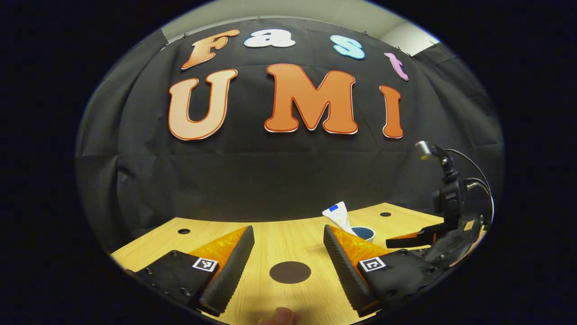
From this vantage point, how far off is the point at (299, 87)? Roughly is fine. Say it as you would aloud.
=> forty-eight centimetres
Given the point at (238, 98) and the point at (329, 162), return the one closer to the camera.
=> the point at (238, 98)
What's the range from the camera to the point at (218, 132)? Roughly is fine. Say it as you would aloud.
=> forty-seven centimetres
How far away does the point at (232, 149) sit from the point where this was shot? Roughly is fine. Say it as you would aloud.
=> forty-nine centimetres
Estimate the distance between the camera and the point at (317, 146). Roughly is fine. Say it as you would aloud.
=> fifty-four centimetres
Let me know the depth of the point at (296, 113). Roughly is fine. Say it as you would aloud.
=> fifty centimetres
